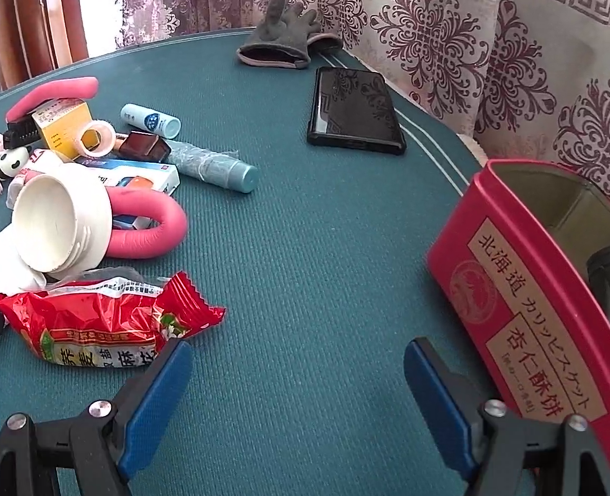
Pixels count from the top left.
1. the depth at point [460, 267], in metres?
Estimated at 0.134 metres.
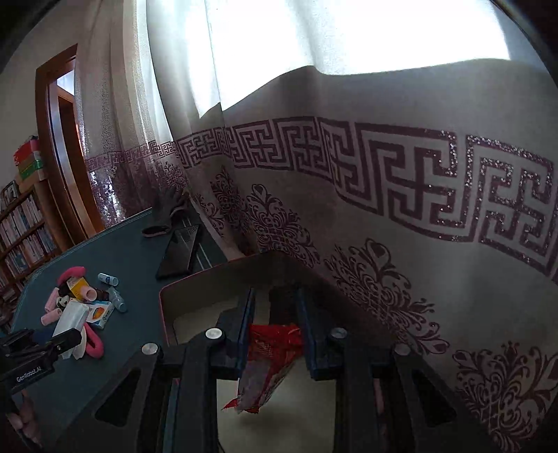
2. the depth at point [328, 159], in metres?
Estimated at 0.135 metres.
